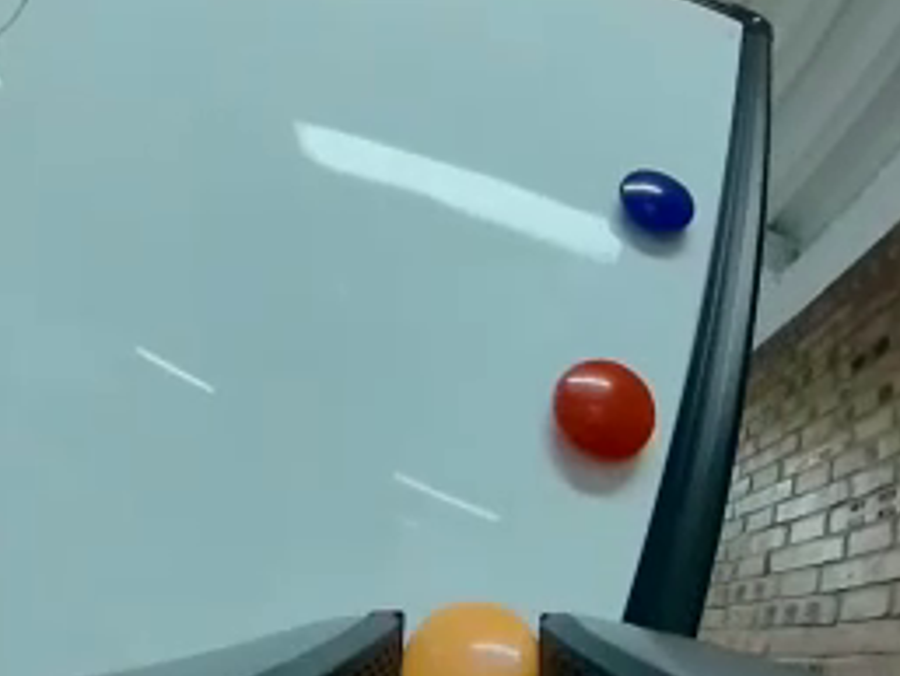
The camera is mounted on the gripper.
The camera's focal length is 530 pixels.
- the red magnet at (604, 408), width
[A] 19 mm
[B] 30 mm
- B
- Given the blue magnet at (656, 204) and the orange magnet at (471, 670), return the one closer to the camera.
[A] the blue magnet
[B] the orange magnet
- B
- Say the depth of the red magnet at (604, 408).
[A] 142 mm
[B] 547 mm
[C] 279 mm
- A
